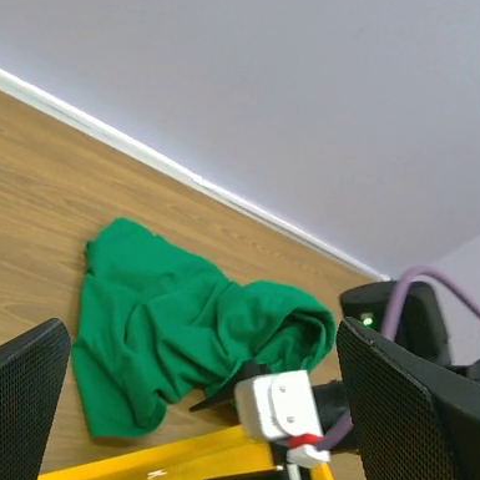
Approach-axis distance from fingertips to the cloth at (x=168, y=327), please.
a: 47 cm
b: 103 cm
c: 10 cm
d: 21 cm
d: 21 cm

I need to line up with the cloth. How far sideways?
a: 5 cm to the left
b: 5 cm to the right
a: 5 cm to the left

